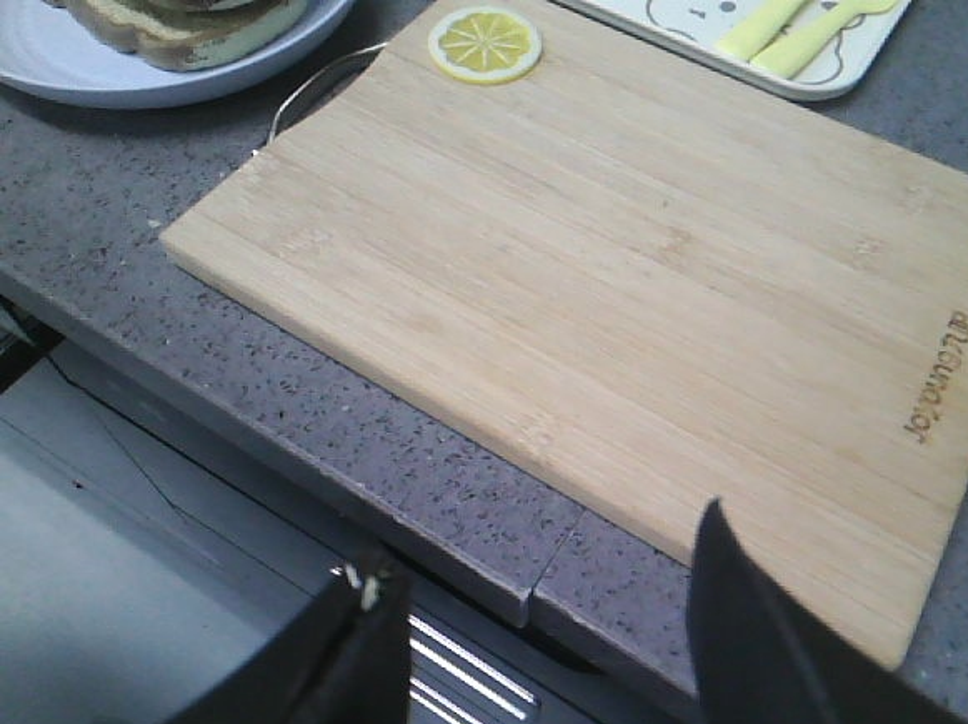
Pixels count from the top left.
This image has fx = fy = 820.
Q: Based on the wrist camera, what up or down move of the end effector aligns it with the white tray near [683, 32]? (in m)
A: Up 0.091 m
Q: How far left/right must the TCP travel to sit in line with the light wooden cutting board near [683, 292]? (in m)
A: Right 0.061 m
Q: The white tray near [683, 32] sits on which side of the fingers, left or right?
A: Right
